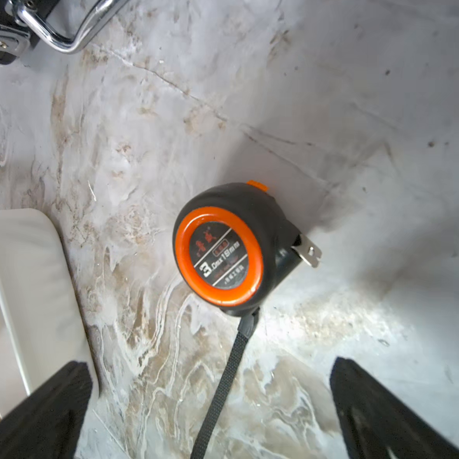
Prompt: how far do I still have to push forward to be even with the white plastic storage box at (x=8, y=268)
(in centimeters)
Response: Estimated 12.0 cm.

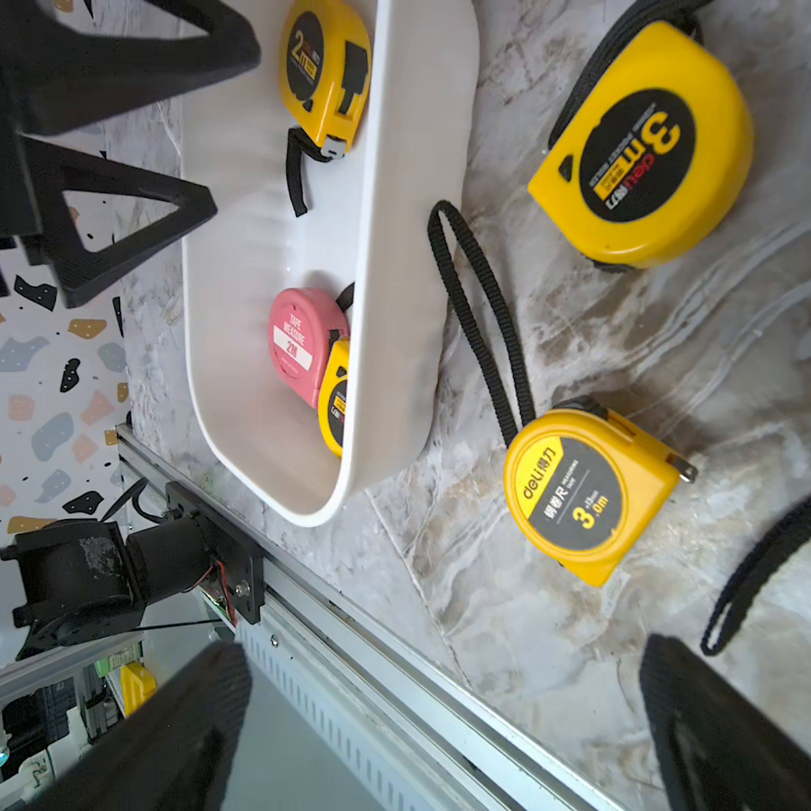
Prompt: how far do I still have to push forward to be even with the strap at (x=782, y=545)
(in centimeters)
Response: Estimated 4.7 cm.

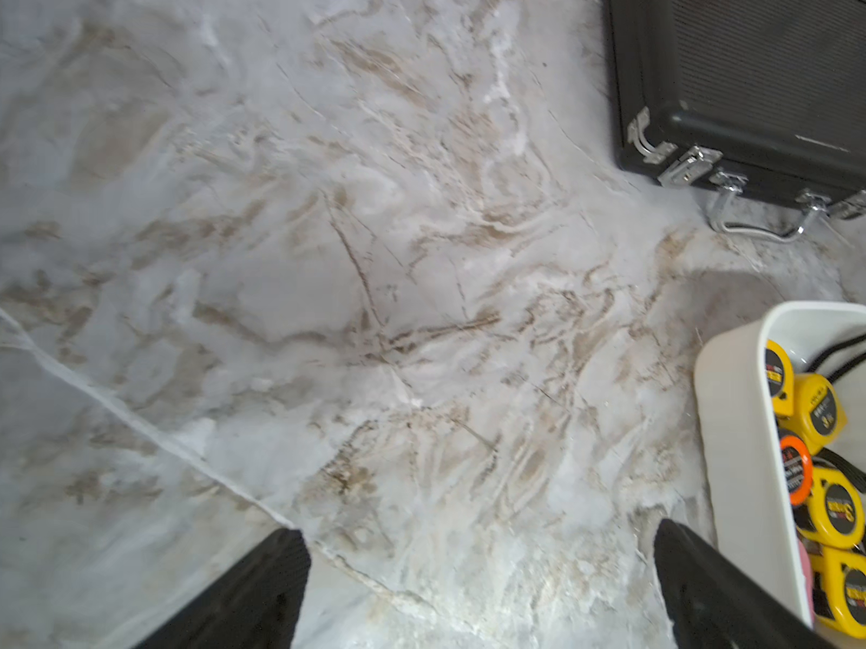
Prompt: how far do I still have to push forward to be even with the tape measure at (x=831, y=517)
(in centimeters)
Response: Estimated 12.8 cm.

